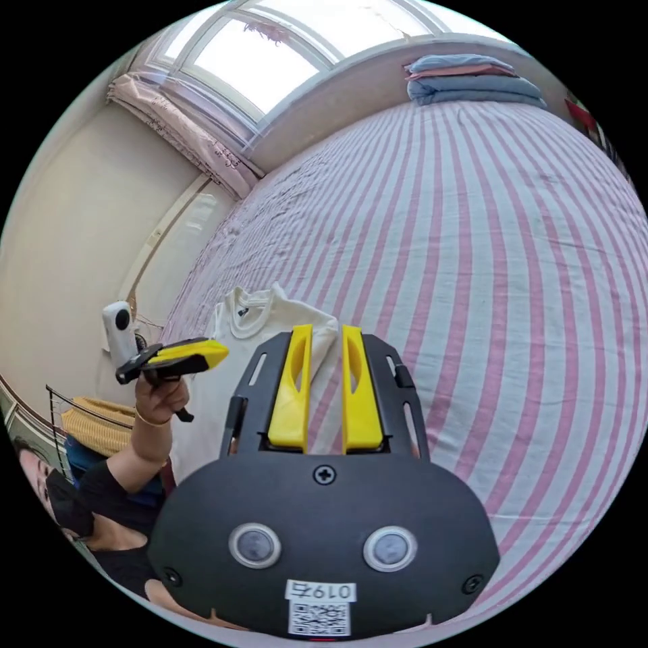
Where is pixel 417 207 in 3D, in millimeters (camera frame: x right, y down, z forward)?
(151, -201, 256)

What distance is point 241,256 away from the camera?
2.514ft

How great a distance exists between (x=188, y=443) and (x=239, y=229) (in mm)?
1205

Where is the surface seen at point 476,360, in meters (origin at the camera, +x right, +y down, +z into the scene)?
(0.137, 0.029, 0.141)

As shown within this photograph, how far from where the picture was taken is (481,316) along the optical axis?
151 mm

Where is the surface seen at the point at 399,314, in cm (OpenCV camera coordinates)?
(8.5, -1.7, 21.1)

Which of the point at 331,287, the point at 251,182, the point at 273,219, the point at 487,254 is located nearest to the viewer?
the point at 487,254

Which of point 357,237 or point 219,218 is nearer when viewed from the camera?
point 357,237

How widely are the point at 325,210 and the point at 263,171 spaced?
2.045 meters

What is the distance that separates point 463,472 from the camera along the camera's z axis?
0.351 feet

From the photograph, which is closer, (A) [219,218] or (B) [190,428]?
(B) [190,428]

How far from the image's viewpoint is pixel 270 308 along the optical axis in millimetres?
372

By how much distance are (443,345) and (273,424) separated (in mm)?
171

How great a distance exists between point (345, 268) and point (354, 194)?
24.0 centimetres

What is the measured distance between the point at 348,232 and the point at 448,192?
0.653 ft

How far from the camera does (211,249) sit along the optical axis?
4.723 feet

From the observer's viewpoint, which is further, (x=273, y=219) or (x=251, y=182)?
(x=251, y=182)

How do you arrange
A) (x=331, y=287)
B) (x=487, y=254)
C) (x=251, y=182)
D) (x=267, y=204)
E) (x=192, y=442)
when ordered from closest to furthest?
(x=487, y=254) → (x=331, y=287) → (x=192, y=442) → (x=267, y=204) → (x=251, y=182)

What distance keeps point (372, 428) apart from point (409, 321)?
0.536 ft

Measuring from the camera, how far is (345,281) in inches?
11.58

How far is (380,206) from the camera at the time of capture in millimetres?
313

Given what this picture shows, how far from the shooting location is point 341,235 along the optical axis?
0.348 m

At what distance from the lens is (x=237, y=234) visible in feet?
3.413
